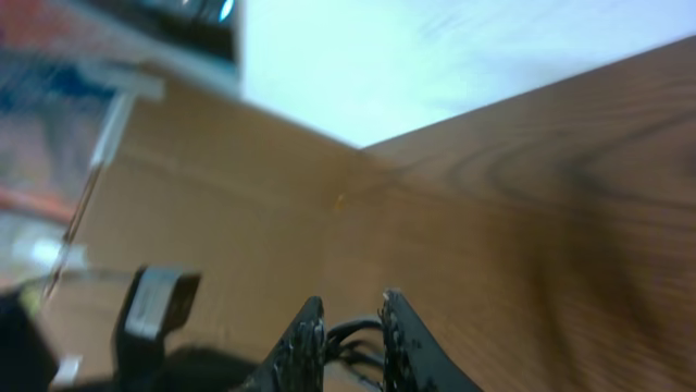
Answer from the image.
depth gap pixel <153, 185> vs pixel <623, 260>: 60.7 cm
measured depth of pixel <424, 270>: 48.4 cm
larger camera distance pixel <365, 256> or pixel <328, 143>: pixel <328, 143>
